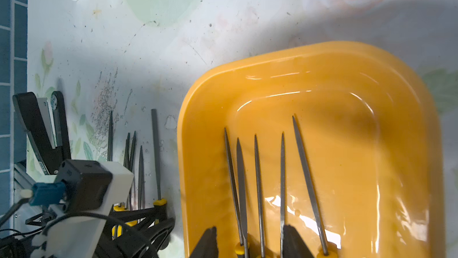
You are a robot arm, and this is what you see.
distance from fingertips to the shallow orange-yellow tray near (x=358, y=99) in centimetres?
13.0 centimeters.
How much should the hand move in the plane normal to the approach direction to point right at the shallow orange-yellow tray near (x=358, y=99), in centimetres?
Right by 9.1 centimeters, up by 3.4 centimeters.
